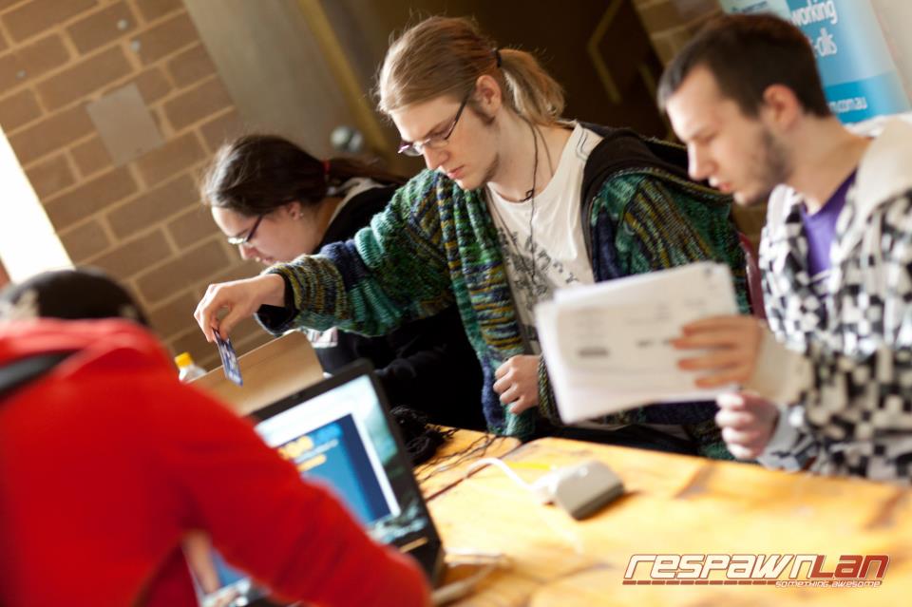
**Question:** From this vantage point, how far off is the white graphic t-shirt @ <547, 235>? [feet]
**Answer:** 7.2 ft

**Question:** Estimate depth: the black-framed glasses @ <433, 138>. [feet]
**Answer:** 7.1 ft

